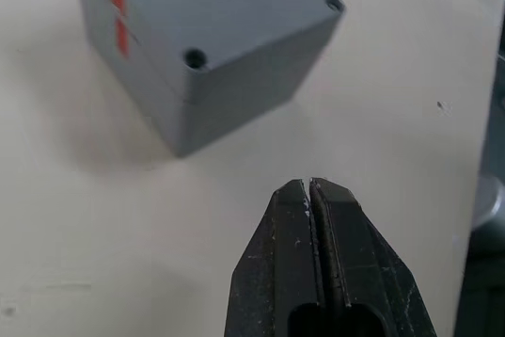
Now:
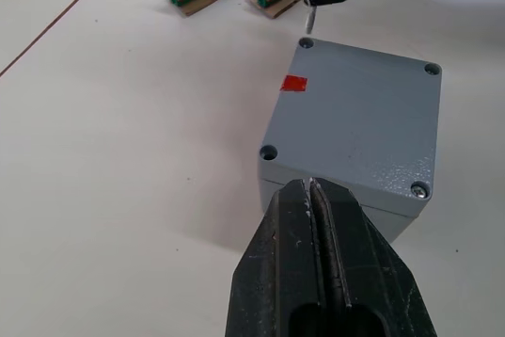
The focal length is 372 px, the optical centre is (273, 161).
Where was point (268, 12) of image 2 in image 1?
out of view
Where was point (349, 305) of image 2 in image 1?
on the gripper
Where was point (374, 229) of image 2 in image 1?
on the gripper
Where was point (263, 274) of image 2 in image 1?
on the gripper
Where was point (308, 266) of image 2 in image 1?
on the gripper
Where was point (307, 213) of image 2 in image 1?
on the gripper
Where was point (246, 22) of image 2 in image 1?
out of view
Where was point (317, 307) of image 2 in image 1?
on the gripper
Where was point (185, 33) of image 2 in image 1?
out of view
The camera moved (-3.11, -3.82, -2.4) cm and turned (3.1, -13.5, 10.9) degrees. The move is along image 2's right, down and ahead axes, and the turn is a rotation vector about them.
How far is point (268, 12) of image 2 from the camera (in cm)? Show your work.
Match in image 1: out of view, so can't triangulate
Depth ≈ 27.1 cm
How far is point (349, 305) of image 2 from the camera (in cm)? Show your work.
Match in image 1: it moves with the camera, so can't triangulate
Depth ≈ 5.8 cm
